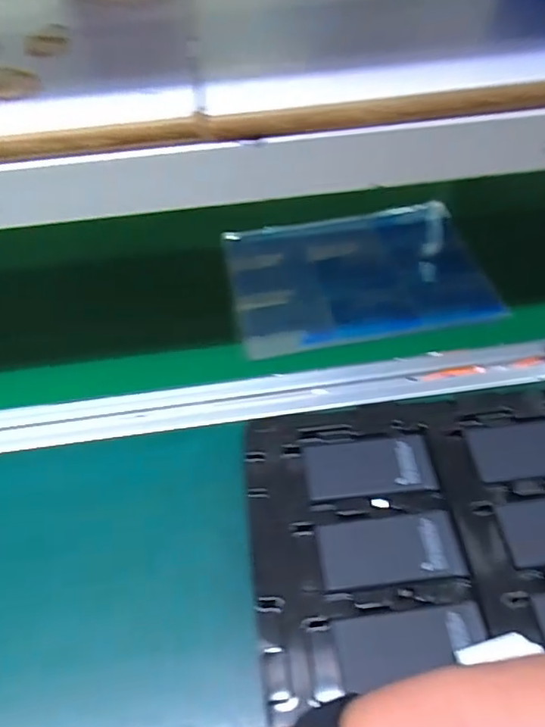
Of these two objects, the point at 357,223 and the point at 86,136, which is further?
the point at 357,223

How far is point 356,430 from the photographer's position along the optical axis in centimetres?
40.5

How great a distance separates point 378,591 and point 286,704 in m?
0.082

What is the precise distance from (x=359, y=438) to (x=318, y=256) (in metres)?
0.228

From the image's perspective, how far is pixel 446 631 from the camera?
32.3 centimetres

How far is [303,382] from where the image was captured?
0.475 meters

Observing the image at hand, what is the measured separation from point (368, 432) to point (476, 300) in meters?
0.202

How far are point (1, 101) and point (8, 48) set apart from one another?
0.237ft

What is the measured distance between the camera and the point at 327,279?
0.551 metres

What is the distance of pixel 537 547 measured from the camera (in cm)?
35.5

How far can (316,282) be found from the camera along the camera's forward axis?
0.549 m

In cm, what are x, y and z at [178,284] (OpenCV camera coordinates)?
(-11.1, -9.4, 65.9)

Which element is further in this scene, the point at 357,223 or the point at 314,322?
the point at 357,223

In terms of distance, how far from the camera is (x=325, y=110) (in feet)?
1.013

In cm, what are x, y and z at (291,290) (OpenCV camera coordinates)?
(1.9, -7.1, 54.4)

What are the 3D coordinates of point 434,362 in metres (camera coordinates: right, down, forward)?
(0.139, -0.001, 0.480)

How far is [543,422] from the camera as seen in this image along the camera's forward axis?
404 millimetres

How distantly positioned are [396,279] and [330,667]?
35.8 cm

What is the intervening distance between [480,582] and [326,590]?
94 millimetres

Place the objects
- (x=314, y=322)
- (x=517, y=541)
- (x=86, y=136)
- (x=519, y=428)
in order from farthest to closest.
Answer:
(x=314, y=322) → (x=519, y=428) → (x=517, y=541) → (x=86, y=136)

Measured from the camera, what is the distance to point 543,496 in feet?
1.234

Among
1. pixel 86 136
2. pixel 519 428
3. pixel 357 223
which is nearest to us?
pixel 86 136

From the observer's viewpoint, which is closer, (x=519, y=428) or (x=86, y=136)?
(x=86, y=136)
